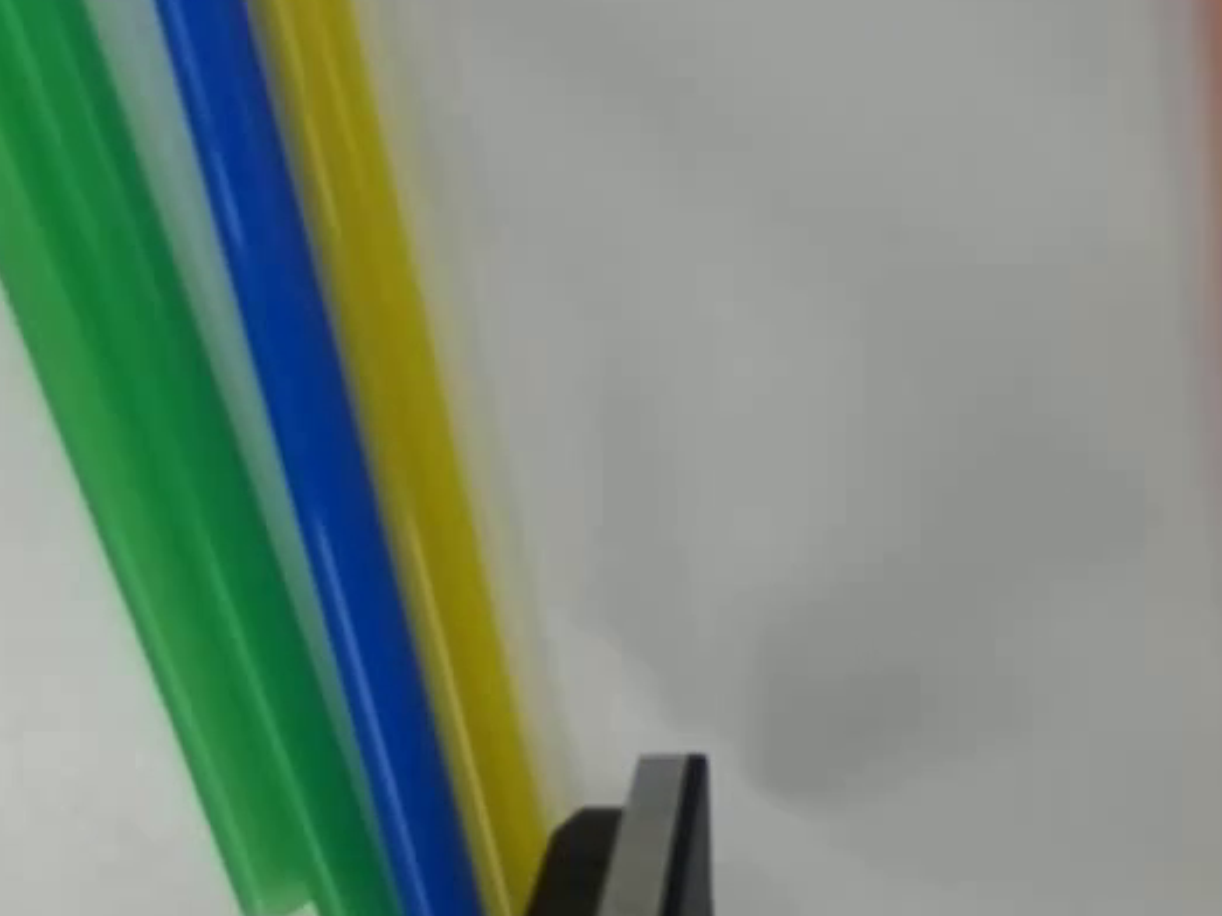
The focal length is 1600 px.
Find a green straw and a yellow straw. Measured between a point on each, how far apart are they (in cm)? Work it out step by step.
Green straw: at (19, 125), depth ≈ 14.3 cm
Yellow straw: at (332, 148), depth ≈ 14.3 cm
Gap across the image ≈ 2.8 cm
Depth gap = 14.3 - 14.3 = 0.0 cm
Distance = √(gap across the image² + depth gap²) = √(2.8² + 0.0²) = 2.8 cm
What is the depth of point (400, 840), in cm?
16.5
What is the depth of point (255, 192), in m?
0.144
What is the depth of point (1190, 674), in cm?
15.9
